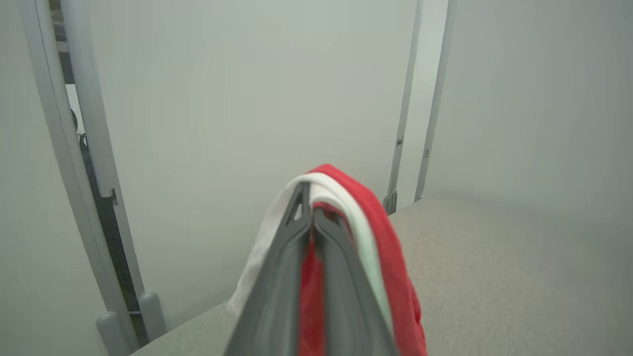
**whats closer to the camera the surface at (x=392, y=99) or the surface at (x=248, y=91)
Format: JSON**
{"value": "surface at (x=248, y=91)"}

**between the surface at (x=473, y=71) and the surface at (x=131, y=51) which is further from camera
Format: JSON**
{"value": "surface at (x=473, y=71)"}

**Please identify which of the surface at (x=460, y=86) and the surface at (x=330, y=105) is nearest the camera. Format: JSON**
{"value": "surface at (x=330, y=105)"}

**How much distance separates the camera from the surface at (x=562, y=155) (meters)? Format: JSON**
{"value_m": 0.692}

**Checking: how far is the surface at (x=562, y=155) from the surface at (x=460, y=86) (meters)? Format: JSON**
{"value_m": 0.394}

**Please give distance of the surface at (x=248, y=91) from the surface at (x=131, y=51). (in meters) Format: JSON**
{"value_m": 0.227}

